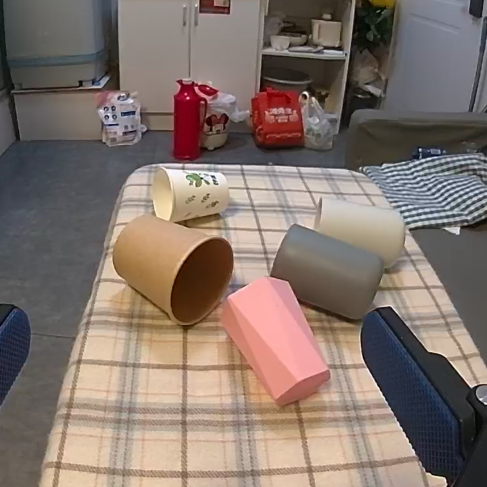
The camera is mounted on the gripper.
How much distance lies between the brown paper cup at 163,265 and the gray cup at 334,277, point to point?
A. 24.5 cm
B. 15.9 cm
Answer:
B
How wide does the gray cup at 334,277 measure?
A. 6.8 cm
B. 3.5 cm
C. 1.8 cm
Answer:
A
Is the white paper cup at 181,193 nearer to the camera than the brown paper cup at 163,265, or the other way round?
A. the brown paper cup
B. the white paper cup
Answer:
A
